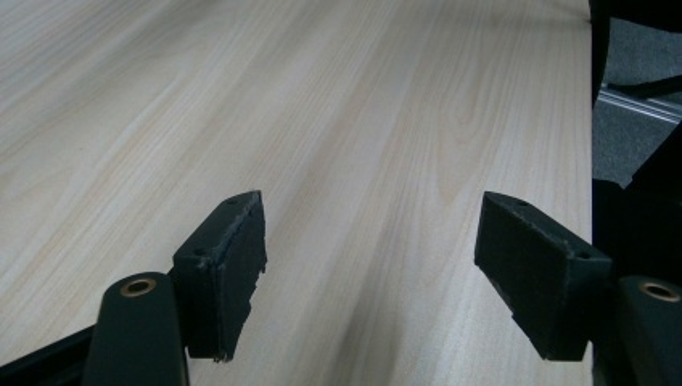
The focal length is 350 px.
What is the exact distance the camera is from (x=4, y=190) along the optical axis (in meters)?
0.154

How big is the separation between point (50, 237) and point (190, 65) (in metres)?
0.114

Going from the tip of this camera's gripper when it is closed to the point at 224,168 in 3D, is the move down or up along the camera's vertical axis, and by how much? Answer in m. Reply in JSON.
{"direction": "up", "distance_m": 0.020}

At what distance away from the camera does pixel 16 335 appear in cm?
12.7

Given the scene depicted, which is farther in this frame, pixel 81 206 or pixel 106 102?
pixel 106 102

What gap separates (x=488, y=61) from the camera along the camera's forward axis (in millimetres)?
223

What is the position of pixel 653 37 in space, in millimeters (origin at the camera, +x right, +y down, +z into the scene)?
(1185, -590, 1317)

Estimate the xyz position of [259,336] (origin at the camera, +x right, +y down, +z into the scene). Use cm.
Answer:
(-3.1, 5.5, 13.2)

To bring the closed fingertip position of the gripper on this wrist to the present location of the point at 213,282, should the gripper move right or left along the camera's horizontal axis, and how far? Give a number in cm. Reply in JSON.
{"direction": "left", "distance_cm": 3.4}

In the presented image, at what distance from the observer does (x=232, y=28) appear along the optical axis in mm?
222

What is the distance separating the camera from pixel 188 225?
0.500 ft

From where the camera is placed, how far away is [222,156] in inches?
6.76

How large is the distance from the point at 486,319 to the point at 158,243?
0.140m

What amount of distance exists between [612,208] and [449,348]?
0.730 ft

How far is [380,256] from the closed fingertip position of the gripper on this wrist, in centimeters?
4.4

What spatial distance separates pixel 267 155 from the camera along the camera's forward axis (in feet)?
0.572

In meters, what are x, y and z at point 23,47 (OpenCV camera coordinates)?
(-0.183, -0.084, 0.200)

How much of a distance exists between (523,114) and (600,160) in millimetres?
1047

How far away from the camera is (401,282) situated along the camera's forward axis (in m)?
0.147

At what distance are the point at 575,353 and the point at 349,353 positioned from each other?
0.262 feet

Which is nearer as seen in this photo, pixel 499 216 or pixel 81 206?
pixel 499 216

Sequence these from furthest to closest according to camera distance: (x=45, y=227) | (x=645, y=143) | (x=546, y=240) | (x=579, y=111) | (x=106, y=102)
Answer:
(x=645, y=143)
(x=579, y=111)
(x=106, y=102)
(x=45, y=227)
(x=546, y=240)

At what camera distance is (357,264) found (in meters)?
0.149

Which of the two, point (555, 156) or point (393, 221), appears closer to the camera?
point (393, 221)

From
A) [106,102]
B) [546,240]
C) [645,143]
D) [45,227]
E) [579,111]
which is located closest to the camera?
[546,240]

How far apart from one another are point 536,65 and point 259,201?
214 millimetres

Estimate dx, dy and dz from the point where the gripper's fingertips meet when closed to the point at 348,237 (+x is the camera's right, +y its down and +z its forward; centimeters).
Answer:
(-0.6, 1.2, 4.2)
